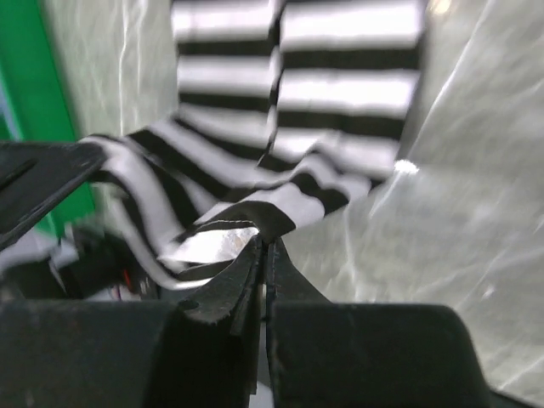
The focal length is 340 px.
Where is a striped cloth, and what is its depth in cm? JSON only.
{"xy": [297, 89], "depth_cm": 22.4}
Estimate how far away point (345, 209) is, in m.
0.24
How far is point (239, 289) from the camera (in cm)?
8.6
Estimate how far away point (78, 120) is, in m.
0.41
